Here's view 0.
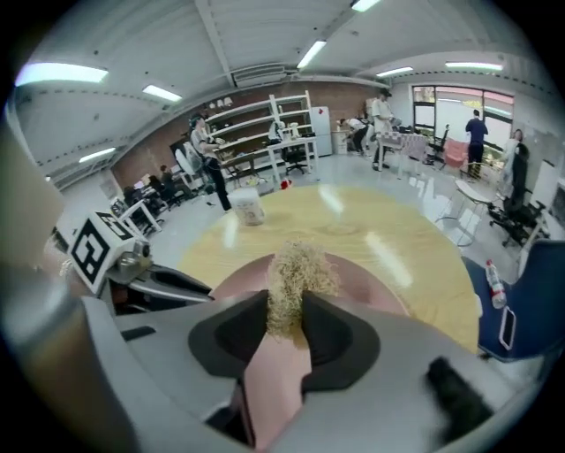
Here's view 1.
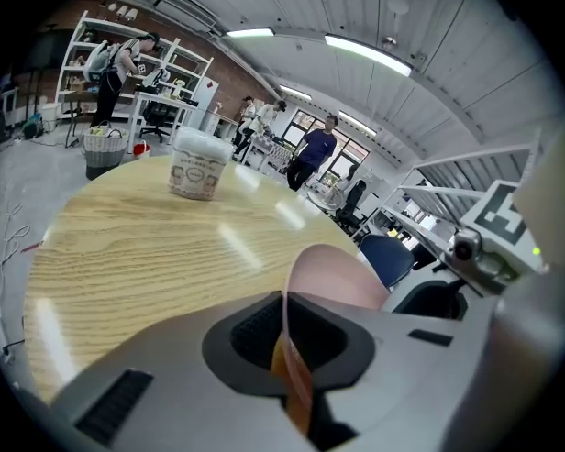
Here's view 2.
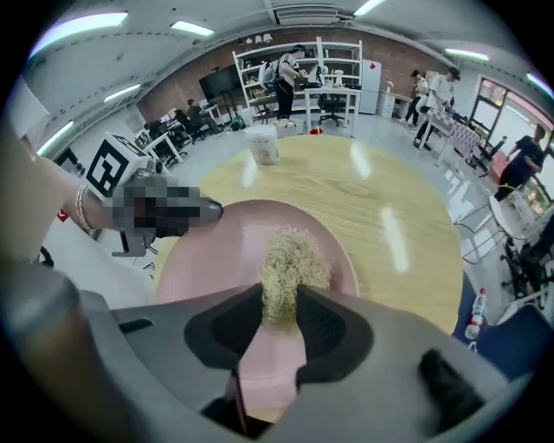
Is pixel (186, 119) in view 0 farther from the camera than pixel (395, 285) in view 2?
yes
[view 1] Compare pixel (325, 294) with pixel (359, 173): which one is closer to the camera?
pixel (325, 294)
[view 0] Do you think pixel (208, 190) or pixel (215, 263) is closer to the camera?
pixel (215, 263)
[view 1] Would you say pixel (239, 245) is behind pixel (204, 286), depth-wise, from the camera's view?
yes
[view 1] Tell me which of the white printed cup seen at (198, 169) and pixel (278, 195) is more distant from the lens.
pixel (278, 195)
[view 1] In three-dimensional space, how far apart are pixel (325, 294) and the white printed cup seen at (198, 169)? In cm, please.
21.9 centimeters
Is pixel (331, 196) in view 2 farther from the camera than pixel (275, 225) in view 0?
no
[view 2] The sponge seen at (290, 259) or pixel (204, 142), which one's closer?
the sponge seen at (290, 259)
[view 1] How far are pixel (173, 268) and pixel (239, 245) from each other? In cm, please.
7.9 centimeters
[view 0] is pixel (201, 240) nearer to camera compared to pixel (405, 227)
no
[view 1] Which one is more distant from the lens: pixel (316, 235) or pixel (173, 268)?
pixel (316, 235)
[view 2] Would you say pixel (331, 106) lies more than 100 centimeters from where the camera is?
yes
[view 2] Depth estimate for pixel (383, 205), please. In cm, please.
18.6 centimeters
